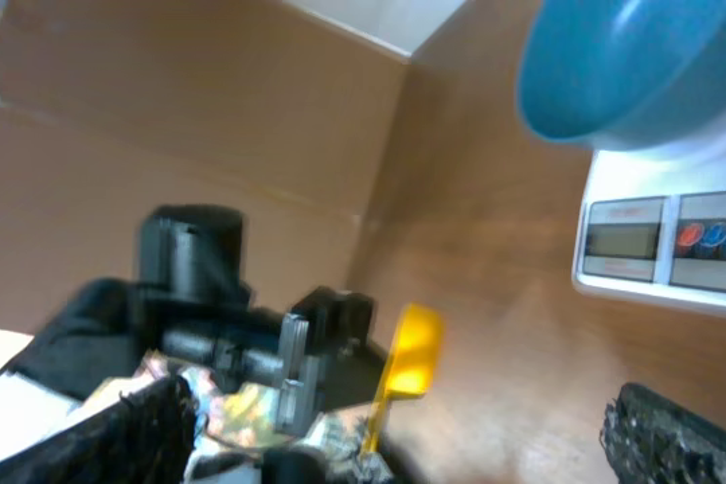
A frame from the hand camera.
[request] Work out how far the gripper fingertips are from the scale at (709, 235). [centimetres] Tell me briefly.
[reply] Close to 23.5cm.
